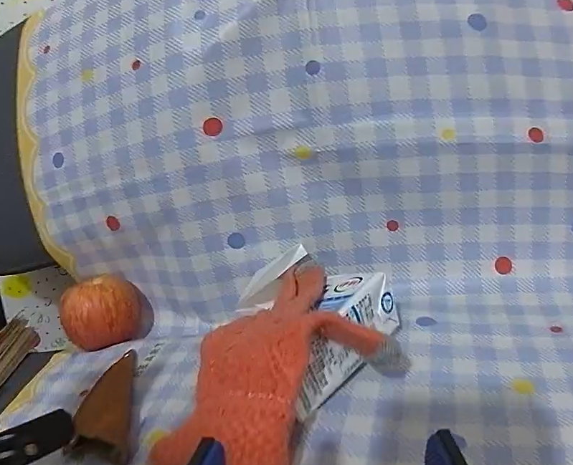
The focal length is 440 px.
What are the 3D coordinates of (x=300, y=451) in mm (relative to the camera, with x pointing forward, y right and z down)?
(205, 6, 111)

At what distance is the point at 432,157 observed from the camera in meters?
0.325

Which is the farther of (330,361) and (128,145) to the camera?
(128,145)

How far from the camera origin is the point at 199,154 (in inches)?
13.72

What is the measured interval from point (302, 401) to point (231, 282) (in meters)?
0.180

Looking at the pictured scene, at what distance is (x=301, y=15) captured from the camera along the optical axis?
1.042ft

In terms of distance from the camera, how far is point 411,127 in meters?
0.323

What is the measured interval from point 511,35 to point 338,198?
0.196m

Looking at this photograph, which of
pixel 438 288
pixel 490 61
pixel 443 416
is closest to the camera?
pixel 443 416

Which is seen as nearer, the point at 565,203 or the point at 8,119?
the point at 565,203

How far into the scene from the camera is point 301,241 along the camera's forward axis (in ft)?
1.212

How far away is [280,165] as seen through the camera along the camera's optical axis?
34.8 centimetres

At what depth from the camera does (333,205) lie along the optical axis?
0.356 meters

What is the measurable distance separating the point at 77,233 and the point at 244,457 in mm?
302

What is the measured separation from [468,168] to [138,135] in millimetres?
264

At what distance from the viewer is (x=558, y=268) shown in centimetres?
32.3

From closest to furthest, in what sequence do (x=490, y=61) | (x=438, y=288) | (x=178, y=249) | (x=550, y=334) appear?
(x=550, y=334)
(x=490, y=61)
(x=438, y=288)
(x=178, y=249)

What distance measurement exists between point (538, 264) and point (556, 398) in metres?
0.147

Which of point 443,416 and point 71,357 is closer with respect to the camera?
point 443,416

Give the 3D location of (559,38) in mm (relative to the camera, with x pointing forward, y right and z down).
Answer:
(281, 206, -170)

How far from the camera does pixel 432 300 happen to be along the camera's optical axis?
0.338m

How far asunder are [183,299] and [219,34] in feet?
0.775

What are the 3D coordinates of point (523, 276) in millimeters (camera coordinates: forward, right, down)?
(332, 197, 29)
